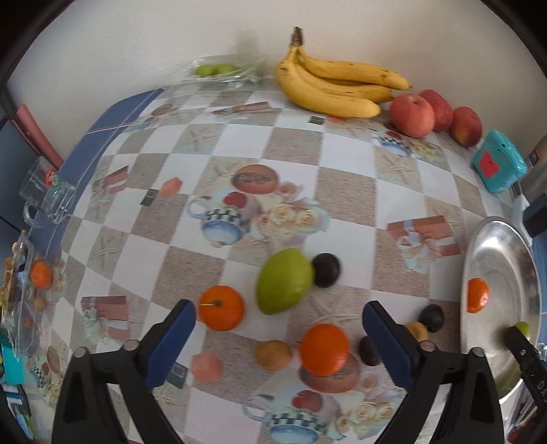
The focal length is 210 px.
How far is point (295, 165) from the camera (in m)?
0.22
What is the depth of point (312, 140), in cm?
23.5
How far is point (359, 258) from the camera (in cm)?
18.0
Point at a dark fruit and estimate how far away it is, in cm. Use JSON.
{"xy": [325, 264], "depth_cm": 15.6}
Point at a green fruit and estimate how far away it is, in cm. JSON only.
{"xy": [285, 276], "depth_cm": 14.4}
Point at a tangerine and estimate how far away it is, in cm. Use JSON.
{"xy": [325, 346], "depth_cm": 12.3}
